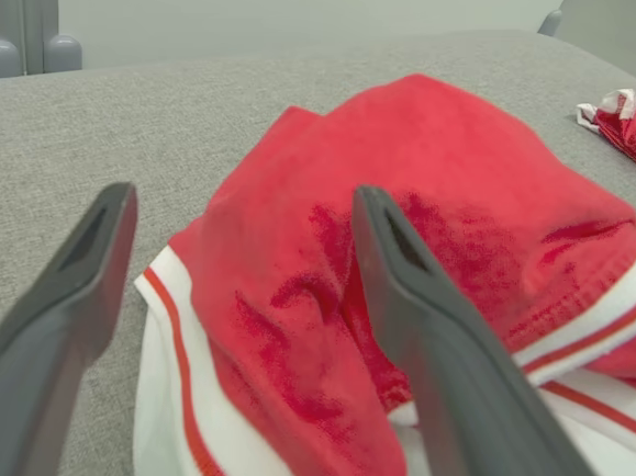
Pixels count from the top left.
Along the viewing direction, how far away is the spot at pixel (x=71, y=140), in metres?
Its depth is about 0.250 m.
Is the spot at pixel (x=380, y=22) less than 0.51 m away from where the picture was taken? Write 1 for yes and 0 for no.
0
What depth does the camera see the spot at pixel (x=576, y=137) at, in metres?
Around 0.403 m.
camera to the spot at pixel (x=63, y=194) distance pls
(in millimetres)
Somewhere near 222 mm.
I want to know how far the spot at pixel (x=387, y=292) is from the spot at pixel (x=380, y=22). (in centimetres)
They're about 82.3 cm apart.
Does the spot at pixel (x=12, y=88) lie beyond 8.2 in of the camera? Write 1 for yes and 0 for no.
1
